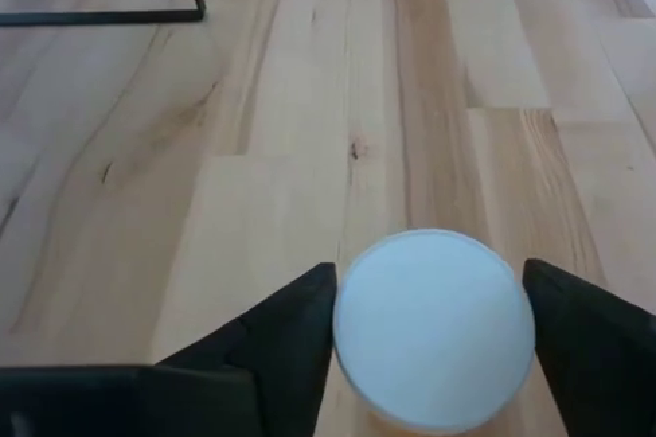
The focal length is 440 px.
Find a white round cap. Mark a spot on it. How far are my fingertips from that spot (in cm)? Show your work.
Where the fingertips would meet: pixel (429, 282), depth ≈ 11.0 cm
White round cap: pixel (433, 316), depth ≈ 9.6 cm
Ahead = object depth − fingertip depth = 9.6 − 11.0 = -1.4 cm
Right of the fingertips ≈ 0.0 cm
Down from the fingertips ≈ 0.5 cm
Total distance = √(ahead² + right² + down²) = √((-1.4)² + 0.0² + 0.5²) = 1.5 cm
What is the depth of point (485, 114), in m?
0.225
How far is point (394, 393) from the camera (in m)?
0.087
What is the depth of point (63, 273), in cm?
17.5
